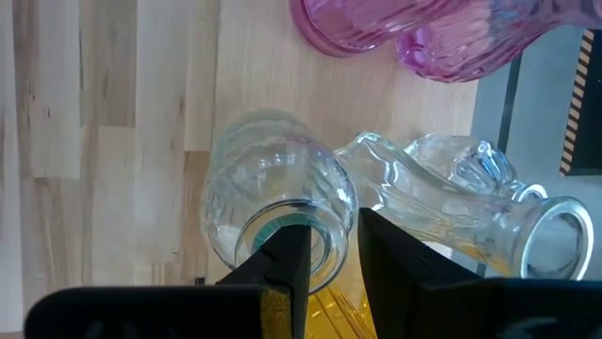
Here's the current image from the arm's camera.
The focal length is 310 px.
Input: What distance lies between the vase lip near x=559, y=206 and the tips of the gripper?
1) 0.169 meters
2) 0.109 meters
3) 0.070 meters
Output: 3
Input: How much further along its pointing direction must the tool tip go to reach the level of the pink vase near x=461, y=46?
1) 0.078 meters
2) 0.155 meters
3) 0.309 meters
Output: 1
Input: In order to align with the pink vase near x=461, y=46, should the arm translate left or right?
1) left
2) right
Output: 2
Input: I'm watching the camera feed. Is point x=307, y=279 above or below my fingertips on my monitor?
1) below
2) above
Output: 1
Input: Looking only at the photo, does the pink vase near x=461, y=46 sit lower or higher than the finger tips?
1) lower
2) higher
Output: 2
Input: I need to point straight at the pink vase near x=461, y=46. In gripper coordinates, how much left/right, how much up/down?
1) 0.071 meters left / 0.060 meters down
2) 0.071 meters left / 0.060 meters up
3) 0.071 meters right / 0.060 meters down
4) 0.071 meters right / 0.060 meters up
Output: 4
